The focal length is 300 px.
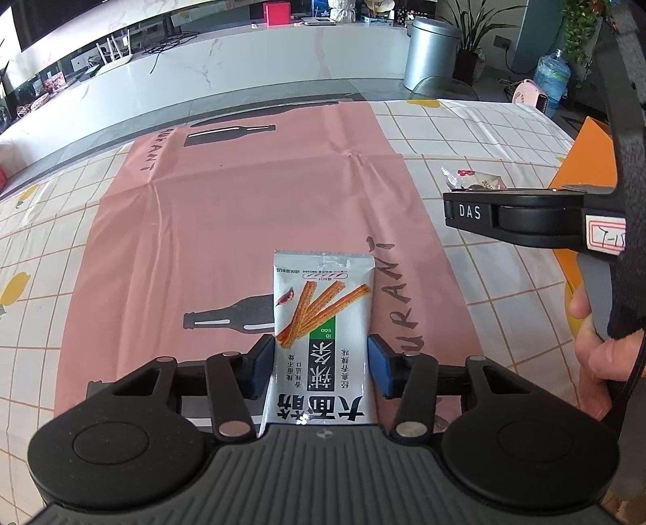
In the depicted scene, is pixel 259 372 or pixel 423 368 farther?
pixel 259 372

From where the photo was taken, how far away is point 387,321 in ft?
0.59

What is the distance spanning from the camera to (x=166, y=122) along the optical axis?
113.5cm

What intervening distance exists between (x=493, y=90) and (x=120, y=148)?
2.10 m

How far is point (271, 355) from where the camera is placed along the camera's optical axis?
0.14 m

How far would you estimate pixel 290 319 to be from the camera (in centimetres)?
15.1

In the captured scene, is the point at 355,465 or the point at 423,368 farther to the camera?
the point at 423,368

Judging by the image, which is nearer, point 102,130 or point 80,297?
point 80,297

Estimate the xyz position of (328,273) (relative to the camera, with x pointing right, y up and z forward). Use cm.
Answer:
(0.2, -0.1, 16.2)

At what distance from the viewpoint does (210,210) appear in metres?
0.23

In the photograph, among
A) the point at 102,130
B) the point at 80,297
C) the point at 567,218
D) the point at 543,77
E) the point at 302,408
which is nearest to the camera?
the point at 567,218

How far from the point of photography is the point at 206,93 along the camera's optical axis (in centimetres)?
124.2

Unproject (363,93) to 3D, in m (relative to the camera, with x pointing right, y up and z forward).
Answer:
(0.188, 0.845, 1.258)

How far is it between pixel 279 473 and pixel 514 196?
115mm

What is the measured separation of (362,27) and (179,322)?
159.3cm

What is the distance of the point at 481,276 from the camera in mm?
201

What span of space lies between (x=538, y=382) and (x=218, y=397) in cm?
19.7

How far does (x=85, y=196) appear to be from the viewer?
248 mm

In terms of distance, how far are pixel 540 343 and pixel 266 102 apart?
1.37 metres

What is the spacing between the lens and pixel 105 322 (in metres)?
0.17

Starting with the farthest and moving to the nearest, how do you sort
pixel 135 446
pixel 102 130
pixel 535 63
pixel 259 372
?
pixel 535 63
pixel 102 130
pixel 259 372
pixel 135 446

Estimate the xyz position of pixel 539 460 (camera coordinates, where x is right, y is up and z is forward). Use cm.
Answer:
(4.4, -3.9, 4.0)

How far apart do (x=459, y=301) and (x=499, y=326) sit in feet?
0.12
